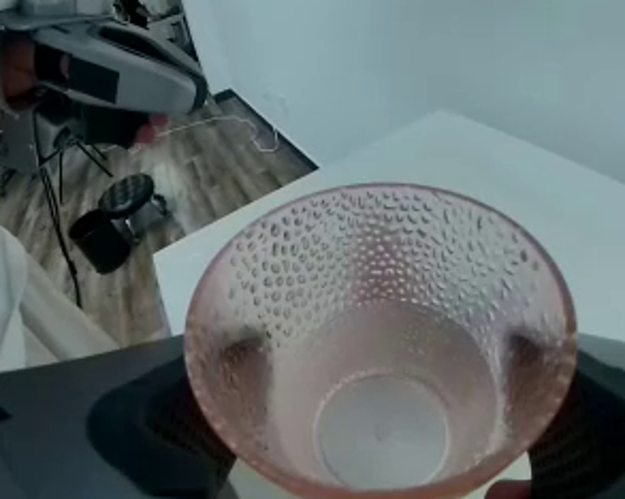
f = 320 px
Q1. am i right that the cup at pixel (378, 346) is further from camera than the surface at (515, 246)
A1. Yes

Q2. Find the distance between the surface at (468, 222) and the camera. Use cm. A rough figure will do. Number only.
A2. 9

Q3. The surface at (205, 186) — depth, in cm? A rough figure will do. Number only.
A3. 207

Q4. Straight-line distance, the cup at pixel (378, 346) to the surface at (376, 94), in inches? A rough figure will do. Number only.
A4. 37

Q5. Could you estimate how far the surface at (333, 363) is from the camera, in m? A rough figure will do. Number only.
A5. 0.11

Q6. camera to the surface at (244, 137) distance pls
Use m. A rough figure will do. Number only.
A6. 2.43

